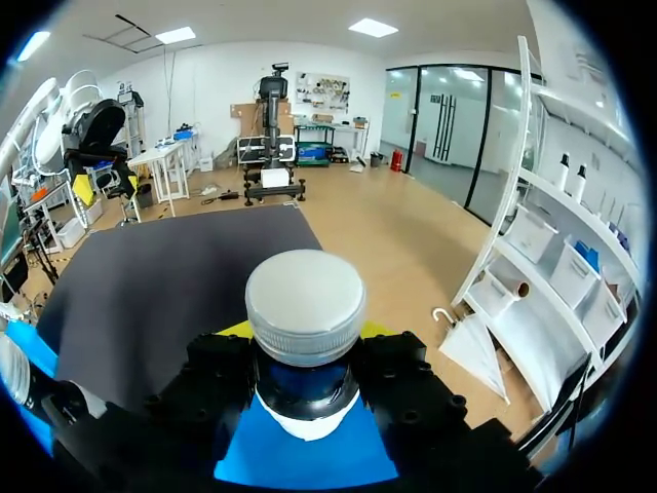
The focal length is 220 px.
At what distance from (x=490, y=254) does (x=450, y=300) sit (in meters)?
0.480

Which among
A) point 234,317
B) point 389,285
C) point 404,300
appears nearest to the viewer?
point 234,317

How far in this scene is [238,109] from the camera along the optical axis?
3051mm

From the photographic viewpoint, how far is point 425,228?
2132 mm

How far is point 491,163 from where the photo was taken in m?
2.139

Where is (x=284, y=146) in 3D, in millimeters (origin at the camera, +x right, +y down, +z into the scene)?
(-494, -1465, 3141)

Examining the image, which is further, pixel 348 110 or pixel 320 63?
pixel 348 110

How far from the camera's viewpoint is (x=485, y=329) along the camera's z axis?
887 mm

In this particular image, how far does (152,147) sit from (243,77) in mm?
2124

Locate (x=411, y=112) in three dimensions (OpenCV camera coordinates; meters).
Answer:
(1.791, -2.429, 3.319)

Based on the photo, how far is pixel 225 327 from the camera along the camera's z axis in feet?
0.866

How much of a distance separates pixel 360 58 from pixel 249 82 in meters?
2.295

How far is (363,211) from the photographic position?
7.691 feet

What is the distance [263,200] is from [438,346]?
7.080 ft

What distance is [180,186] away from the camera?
2.346 m

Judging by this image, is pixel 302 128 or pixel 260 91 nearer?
pixel 260 91

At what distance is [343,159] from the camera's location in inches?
155.47

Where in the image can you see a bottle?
(305, 309)
